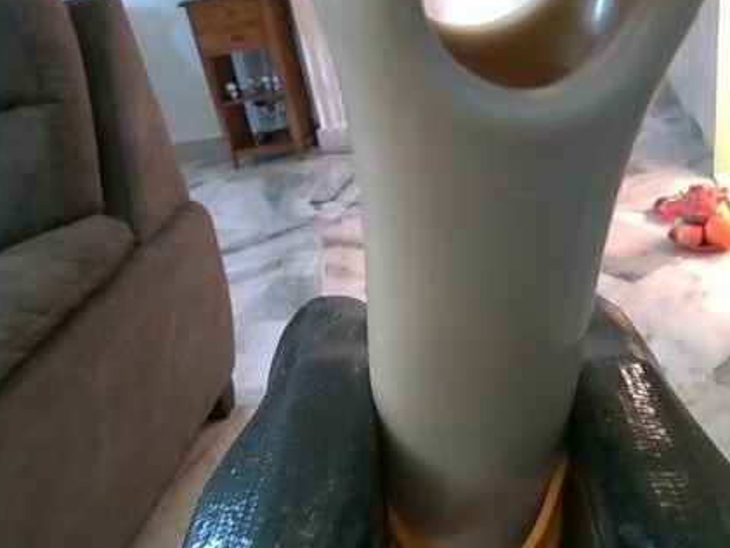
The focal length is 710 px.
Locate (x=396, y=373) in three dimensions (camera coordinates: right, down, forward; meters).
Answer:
(0.003, 0.009, 0.064)

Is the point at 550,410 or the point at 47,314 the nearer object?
the point at 550,410

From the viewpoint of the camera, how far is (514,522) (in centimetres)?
6.8

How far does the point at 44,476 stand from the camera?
35.82 inches

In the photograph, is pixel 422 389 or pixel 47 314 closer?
pixel 422 389

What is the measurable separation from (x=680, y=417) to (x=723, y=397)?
132.5 centimetres

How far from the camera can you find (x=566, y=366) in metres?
0.06

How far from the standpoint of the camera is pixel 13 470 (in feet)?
2.89

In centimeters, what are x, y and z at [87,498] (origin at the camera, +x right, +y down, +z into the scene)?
(-37.4, 30.4, 97.2)

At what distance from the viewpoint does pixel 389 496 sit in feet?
0.23

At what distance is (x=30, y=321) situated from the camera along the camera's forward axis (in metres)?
0.92

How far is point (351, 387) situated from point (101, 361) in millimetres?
1013

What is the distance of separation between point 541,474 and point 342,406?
0.066ft

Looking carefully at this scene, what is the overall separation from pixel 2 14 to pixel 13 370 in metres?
0.48

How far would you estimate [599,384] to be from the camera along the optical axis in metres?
0.07

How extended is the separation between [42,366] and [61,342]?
4.2cm

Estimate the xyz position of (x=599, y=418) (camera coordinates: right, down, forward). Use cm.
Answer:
(2.3, 1.4, 6.7)

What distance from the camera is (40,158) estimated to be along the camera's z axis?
40.30 inches

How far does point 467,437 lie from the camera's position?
0.06 metres

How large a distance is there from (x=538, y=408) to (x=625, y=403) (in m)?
0.01
